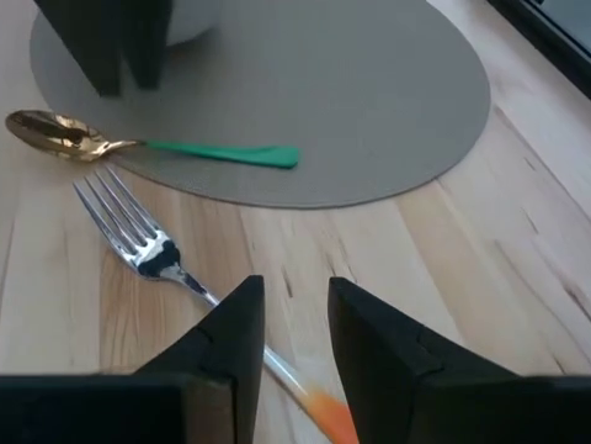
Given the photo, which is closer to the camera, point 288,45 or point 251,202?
point 251,202

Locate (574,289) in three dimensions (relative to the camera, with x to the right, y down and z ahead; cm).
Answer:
(16.0, 3.9, 24.5)

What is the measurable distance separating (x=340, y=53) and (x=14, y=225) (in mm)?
282

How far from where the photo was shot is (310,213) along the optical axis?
0.797ft

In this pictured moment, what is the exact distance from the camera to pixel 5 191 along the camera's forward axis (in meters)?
0.21

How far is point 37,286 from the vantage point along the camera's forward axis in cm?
18.6

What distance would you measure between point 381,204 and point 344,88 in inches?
4.56

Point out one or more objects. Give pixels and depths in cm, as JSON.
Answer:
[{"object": "fork", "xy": [142, 241], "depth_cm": 20.7}, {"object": "spoon", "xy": [142, 142], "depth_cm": 24.9}]

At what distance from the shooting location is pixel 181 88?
0.954ft

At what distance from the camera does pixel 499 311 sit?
0.23 m

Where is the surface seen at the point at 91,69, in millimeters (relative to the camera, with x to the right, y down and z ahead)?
(-93, -69, 176)

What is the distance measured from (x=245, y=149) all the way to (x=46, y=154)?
123mm

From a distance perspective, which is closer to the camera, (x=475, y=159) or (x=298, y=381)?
(x=298, y=381)

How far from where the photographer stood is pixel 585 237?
272mm

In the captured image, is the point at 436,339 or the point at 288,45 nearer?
the point at 436,339

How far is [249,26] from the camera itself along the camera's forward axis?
0.36 metres

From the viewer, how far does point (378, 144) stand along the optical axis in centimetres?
28.9

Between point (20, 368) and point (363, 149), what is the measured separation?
0.766 feet
